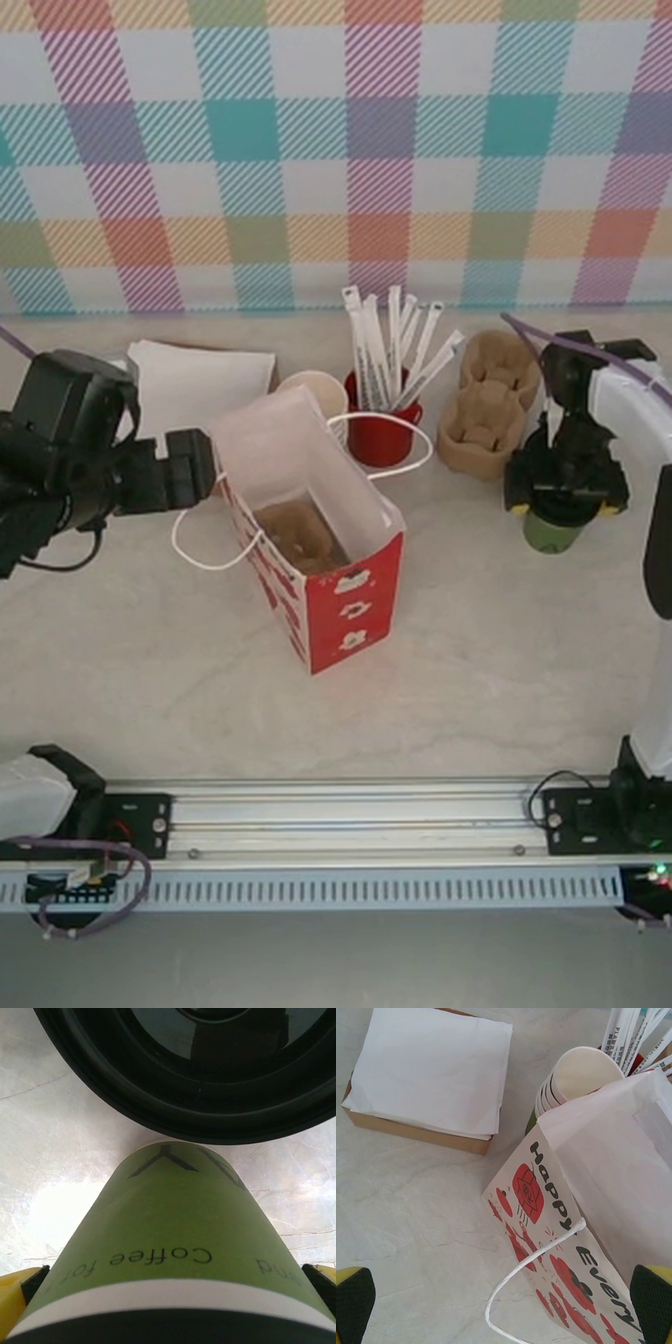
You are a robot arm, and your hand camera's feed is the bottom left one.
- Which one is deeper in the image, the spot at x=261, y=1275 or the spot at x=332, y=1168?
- the spot at x=332, y=1168
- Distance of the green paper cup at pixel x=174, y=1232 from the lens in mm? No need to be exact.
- 64 mm
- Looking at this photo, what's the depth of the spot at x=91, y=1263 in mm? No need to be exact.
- 60 mm
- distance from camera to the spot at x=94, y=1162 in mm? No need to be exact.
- 138 mm
